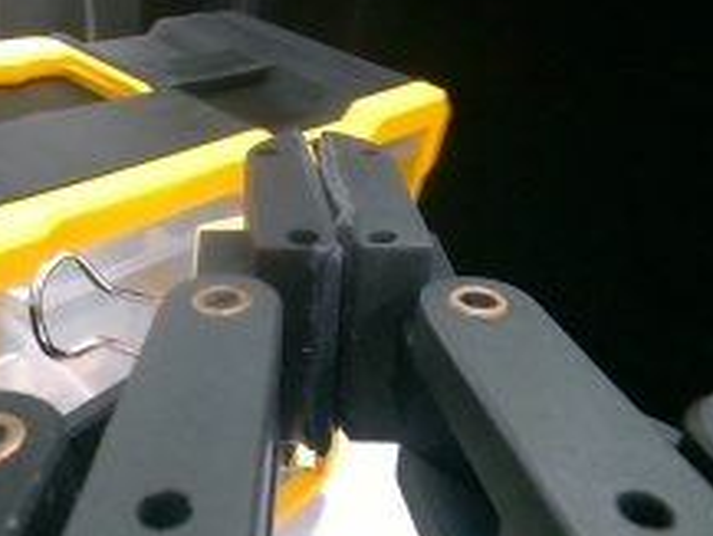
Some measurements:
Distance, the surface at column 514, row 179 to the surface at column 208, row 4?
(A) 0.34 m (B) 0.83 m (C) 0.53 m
(B) 0.83 m
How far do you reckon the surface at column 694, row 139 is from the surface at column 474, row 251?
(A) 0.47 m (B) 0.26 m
(A) 0.47 m
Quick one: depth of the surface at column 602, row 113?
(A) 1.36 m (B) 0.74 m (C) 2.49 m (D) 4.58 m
(A) 1.36 m
